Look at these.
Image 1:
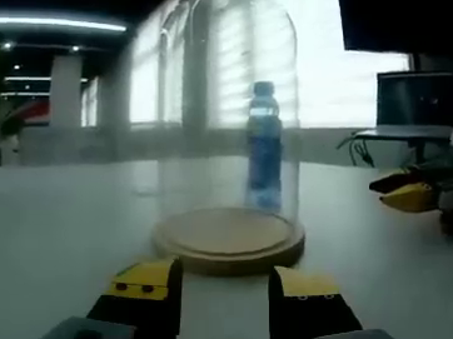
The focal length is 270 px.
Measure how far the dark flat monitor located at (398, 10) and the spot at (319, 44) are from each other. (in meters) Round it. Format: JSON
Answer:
{"result_m": 0.79}
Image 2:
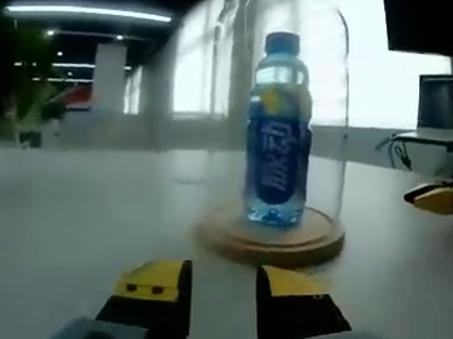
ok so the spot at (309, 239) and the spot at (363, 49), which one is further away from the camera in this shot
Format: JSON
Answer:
{"result": "spot at (363, 49)"}
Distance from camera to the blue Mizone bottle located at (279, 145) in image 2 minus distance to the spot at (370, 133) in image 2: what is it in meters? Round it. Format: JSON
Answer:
{"result_m": -1.05}
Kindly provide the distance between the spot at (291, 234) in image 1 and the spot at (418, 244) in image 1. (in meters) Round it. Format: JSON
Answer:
{"result_m": 0.15}
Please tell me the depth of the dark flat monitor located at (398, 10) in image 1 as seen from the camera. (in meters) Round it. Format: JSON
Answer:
{"result_m": 0.72}
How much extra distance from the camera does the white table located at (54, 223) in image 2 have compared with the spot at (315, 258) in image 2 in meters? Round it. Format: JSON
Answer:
{"result_m": 0.04}
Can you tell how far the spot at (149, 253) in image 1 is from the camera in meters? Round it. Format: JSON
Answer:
{"result_m": 0.26}
